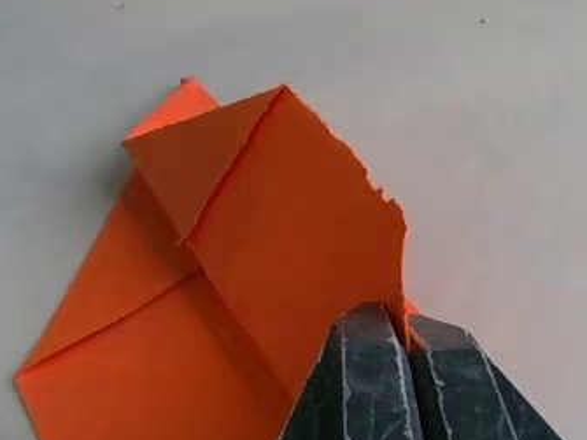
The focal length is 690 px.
distance camera to the point at (x=232, y=291): 13 cm
farther from camera (the point at (x=134, y=72) vs the point at (x=83, y=232)): The point at (x=134, y=72)
the point at (x=90, y=356) distance from lens: 13 cm
the point at (x=547, y=321) range from camera: 12 cm
